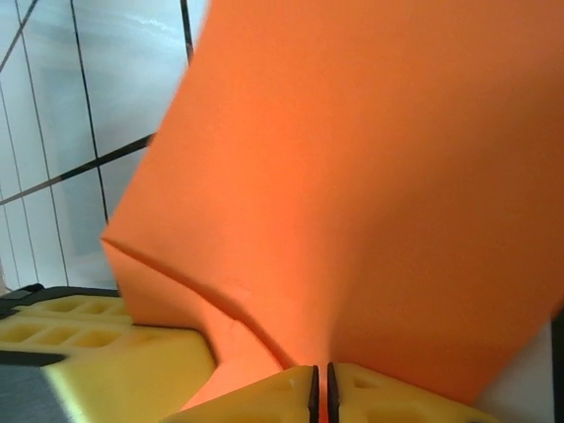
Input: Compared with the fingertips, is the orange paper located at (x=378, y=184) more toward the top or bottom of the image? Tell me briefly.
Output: The orange paper located at (x=378, y=184) is nearer the top of the image than the fingertips.
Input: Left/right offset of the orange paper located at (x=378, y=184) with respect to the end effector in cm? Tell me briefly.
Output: Should be 1.1cm to the right.
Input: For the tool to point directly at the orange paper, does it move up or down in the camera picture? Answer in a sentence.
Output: Head up to aim at the orange paper.
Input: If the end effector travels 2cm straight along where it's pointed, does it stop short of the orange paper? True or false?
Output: false
